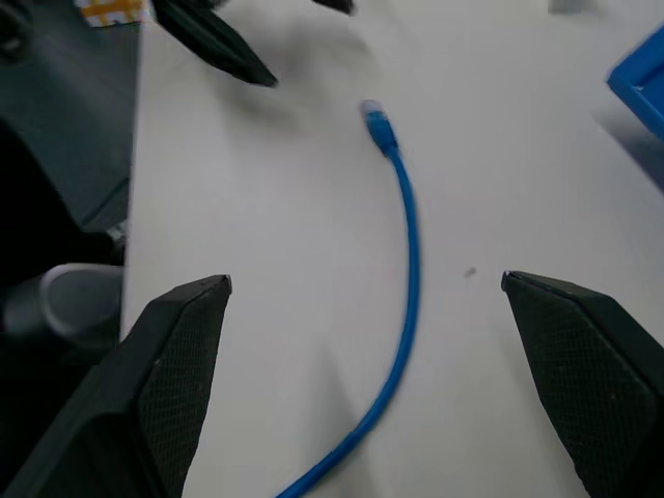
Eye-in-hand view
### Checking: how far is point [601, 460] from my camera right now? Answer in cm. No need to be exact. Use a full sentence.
From where the picture was taken, point [601, 460] is about 7 cm away.

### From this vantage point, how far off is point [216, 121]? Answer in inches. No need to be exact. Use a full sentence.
In camera coordinates, point [216, 121] has a depth of 10 in.

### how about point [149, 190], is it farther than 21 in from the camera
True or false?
False

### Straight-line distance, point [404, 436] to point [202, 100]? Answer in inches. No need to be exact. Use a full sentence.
Between point [404, 436] and point [202, 100], the distance is 9 in.

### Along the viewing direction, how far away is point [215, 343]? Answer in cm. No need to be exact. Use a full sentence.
From where the picture was taken, point [215, 343] is about 9 cm away.

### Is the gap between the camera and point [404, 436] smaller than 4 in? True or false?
False

